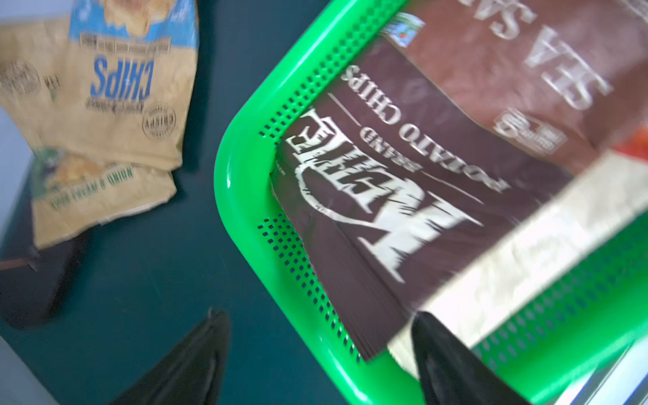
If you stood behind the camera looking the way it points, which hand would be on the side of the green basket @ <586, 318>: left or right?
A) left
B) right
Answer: B) right
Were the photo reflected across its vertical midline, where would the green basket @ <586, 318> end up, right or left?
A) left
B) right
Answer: A) left
